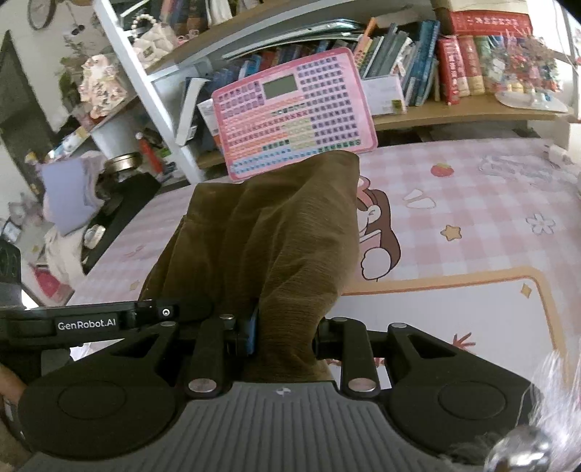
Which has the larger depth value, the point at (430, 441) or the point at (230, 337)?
The point at (230, 337)
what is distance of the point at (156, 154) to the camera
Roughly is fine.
71 cm
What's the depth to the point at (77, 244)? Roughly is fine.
62 cm
